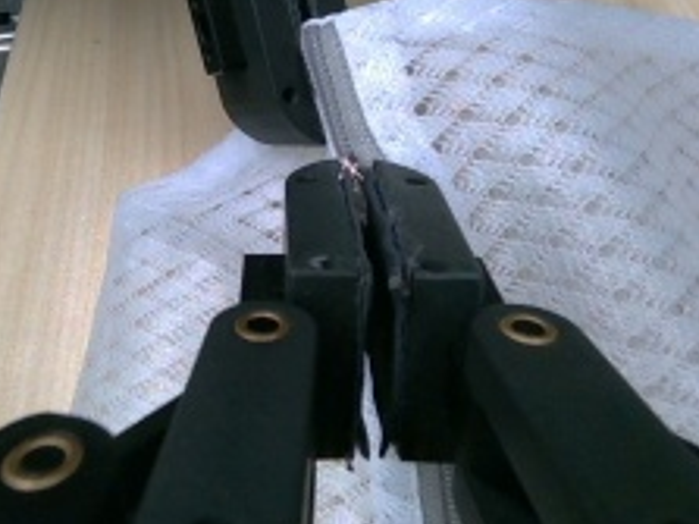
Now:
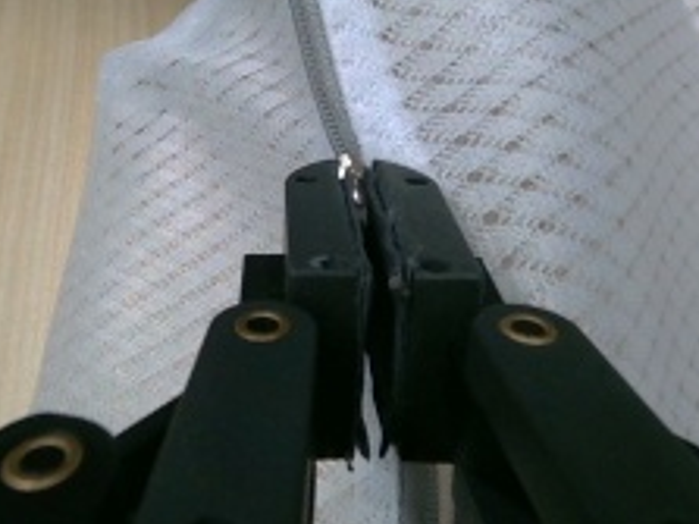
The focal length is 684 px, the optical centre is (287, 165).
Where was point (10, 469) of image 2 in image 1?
on the gripper
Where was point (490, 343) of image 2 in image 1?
on the gripper
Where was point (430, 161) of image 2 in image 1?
hidden
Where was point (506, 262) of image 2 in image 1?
hidden
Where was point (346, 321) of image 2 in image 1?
on the gripper
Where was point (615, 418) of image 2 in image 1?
on the gripper
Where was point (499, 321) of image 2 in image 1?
on the gripper
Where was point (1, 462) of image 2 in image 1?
on the gripper
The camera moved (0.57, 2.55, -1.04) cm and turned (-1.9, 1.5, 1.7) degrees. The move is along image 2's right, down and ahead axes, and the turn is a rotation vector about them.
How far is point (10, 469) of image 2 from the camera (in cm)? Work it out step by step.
In image 1: it moves with the camera, so can't triangulate
Depth ≈ 5.3 cm
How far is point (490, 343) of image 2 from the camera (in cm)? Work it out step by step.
In image 1: it moves with the camera, so can't triangulate
Depth ≈ 6.5 cm
